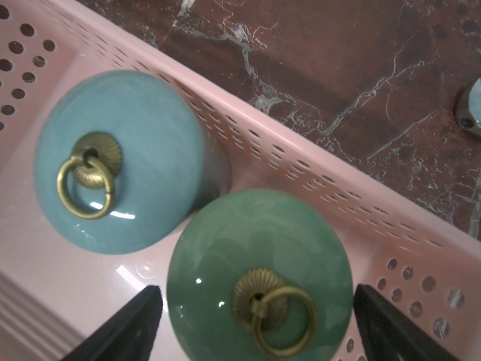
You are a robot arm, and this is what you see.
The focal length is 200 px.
1. Considering only up and down in the image, which one takes the gripper toward the blue-grey tea canister?
Up.
2. To reach where the basket near [42, 44] sits, must the blue-grey tea canister move closer to the camera or farther from the camera?
Farther.
3. If the basket near [42, 44] were picked up and set down at the blue-grey tea canister, which way would it have moved across the image: left or right?
Right.
4. On screen, must the blue-grey tea canister move down or up to reach the basket near [42, 44]?
Up.
